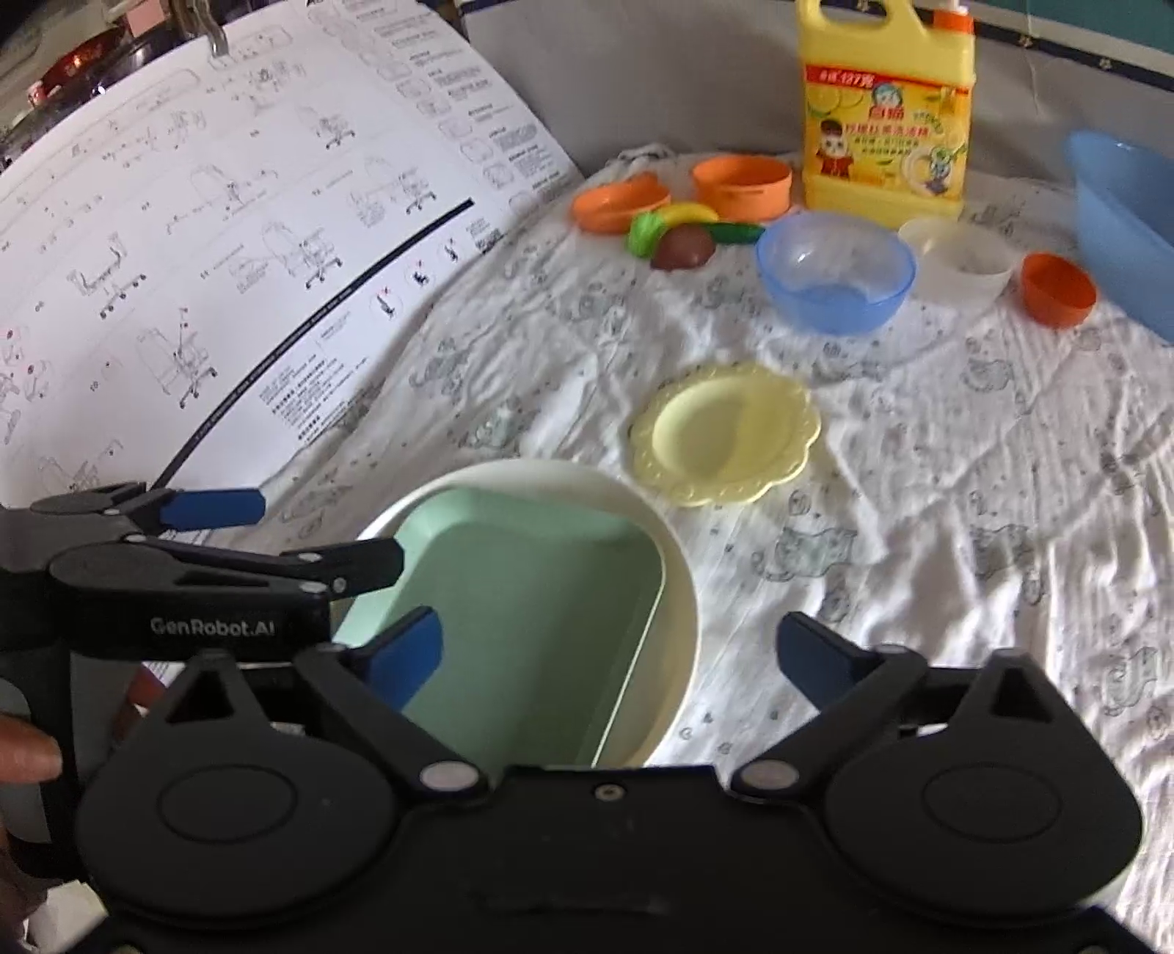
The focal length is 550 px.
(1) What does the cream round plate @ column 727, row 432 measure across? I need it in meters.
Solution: 0.100 m
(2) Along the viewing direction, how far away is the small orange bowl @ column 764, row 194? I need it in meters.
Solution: 0.406 m
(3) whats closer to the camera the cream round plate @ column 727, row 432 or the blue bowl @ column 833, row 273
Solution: the cream round plate
